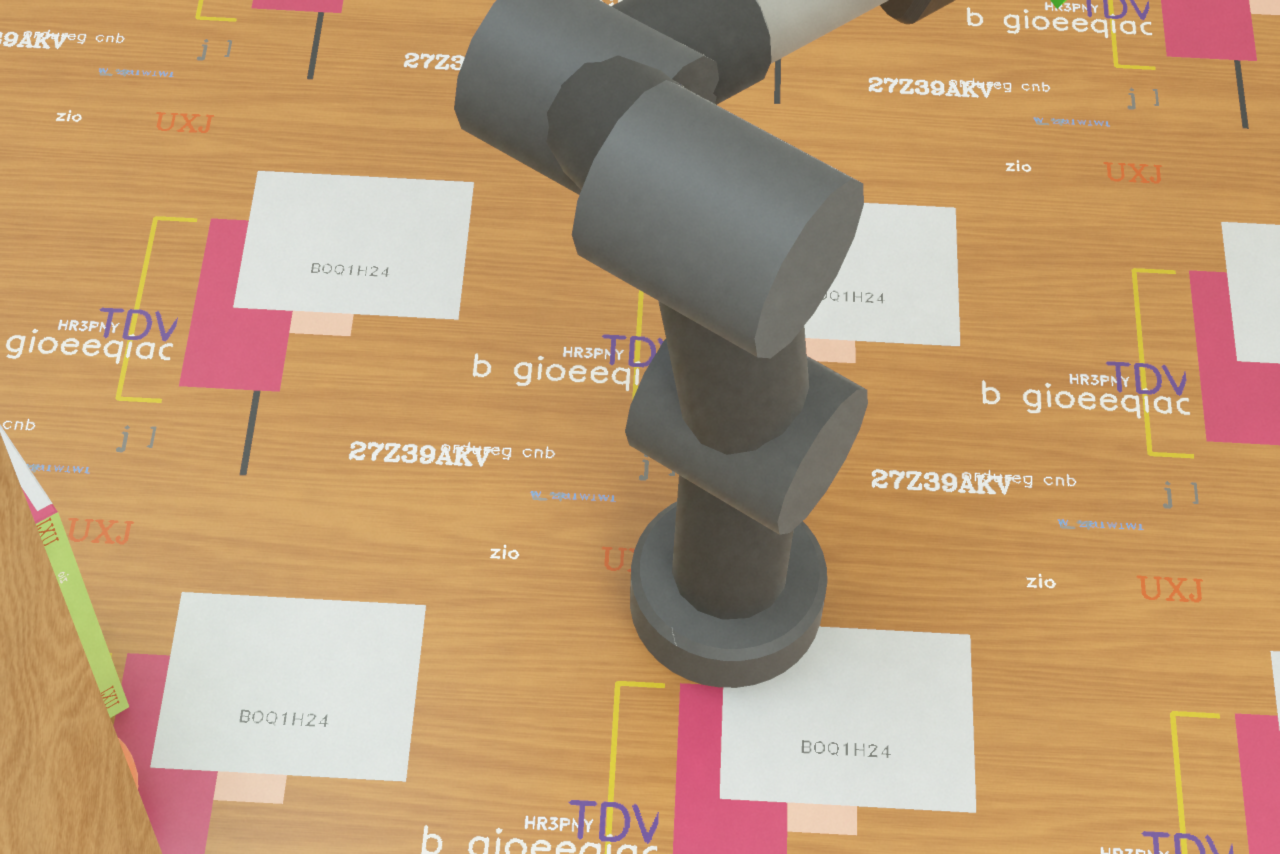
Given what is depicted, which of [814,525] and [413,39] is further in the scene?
[413,39]

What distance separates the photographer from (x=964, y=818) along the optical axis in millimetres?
1034

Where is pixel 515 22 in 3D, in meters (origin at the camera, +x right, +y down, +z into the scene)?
(-0.046, -0.151, 0.855)

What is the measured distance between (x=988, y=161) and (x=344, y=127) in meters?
0.351

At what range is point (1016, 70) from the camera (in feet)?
4.206

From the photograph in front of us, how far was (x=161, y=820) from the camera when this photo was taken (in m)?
1.025

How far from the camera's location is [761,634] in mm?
1044

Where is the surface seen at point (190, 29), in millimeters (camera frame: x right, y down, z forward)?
(-252, -223, 1284)

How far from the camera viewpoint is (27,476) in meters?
0.917

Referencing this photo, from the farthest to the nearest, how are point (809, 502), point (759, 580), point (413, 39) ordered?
point (413, 39), point (759, 580), point (809, 502)

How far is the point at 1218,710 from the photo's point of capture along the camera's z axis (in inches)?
42.01

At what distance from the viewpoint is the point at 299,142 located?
4.072 feet

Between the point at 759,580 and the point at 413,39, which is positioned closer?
the point at 759,580

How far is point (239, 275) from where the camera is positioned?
1.191m

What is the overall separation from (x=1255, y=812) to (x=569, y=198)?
0.472 meters

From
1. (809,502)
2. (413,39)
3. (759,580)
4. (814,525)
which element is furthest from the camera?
(413,39)

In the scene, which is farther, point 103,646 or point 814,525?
point 814,525

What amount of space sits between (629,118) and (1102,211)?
51.9 cm

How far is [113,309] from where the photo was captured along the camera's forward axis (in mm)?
1178

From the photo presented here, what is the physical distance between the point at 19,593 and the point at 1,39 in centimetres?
80.8

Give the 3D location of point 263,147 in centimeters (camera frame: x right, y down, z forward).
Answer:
(-20.3, -15.1, 123.9)

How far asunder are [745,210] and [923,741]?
0.380 metres

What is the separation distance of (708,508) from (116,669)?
0.977 ft
